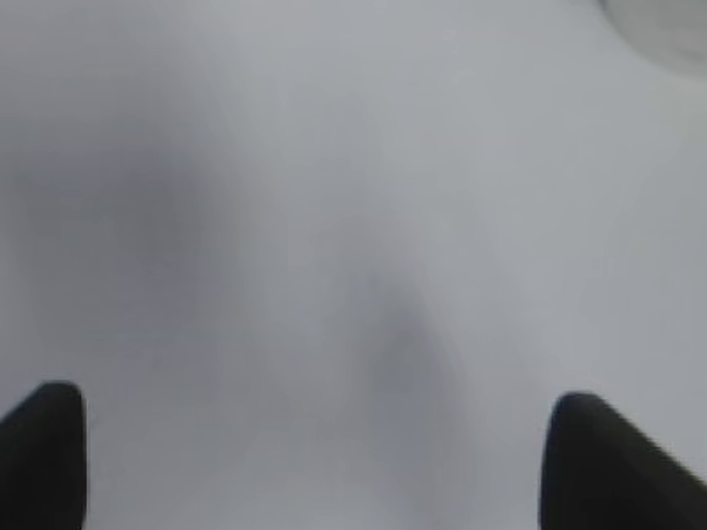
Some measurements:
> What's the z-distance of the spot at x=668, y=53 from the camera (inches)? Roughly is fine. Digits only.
8
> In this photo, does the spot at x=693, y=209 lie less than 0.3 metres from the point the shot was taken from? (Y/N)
Y
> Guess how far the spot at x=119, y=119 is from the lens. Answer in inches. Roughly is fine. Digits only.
8
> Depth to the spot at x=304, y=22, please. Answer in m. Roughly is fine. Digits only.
0.20
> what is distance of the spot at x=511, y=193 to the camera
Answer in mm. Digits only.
199
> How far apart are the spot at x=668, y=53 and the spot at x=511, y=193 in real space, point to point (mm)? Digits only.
48
